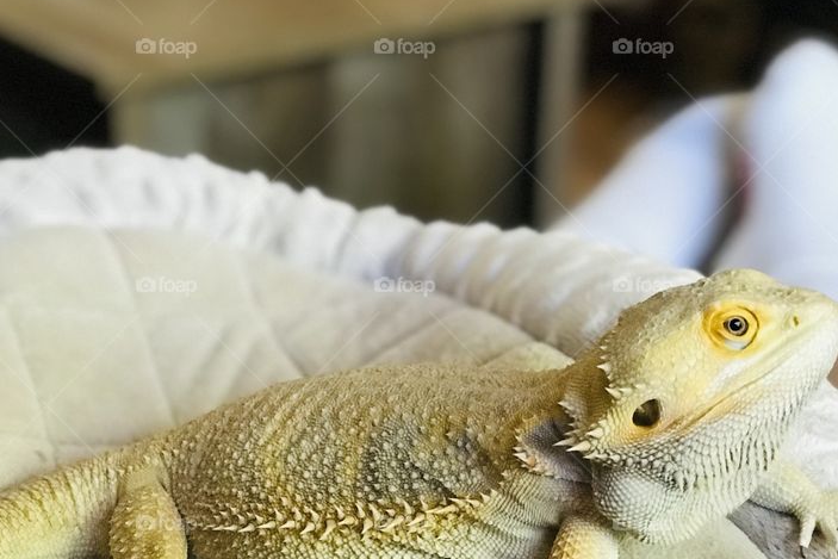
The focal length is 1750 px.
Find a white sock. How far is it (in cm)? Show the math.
Location: (811, 176)
Edge pixels: (808, 286), (813, 41)
Size in pixels = √((813 - 808)² + (286 - 41)²) = 245 px
Actual size ≈ 16.0 cm
Depth = focal length · actual size / size in pixels = 1750 · 16.0 / 245 = 114.3 cm
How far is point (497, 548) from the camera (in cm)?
85.5
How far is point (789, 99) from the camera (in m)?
1.19
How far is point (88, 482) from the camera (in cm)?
92.6
